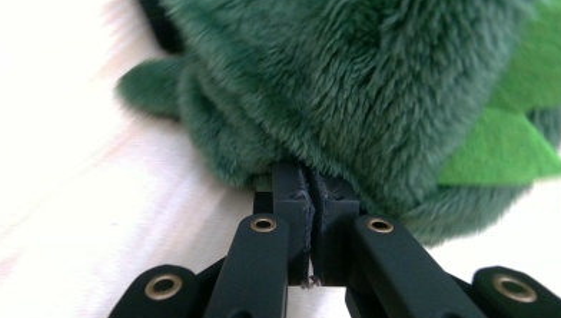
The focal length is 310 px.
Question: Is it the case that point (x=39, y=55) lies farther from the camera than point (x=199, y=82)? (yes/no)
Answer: Yes.

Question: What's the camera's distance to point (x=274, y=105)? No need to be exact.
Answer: I'd estimate 0.10 m.

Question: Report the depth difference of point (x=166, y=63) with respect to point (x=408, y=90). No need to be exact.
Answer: By about 0.03 m.

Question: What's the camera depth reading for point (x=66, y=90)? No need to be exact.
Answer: 0.12 m, roughly.

